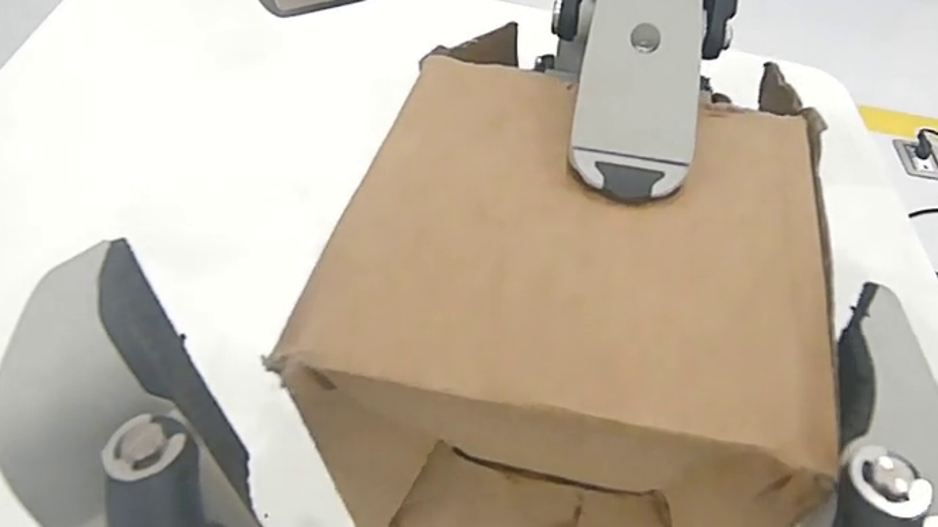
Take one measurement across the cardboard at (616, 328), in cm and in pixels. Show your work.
Actual size ≈ 7.8 cm
Endpoints: (311, 277), (832, 364)
Size in pixels = √((832 − 311)² + (364 − 277)²) = 528 px
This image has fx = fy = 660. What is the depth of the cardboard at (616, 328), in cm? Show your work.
Distance = focal length × actual size ÷ size in pixels = 660 × 7.8 ÷ 528 = 9.8 cm
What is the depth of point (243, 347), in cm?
29.6
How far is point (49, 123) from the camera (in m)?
0.36
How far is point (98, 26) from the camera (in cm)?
41.4
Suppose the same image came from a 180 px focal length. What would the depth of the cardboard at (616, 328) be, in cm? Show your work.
Distance = focal length × actual size ÷ size in pixels = 180 × 7.8 ÷ 528 = 2.7 cm
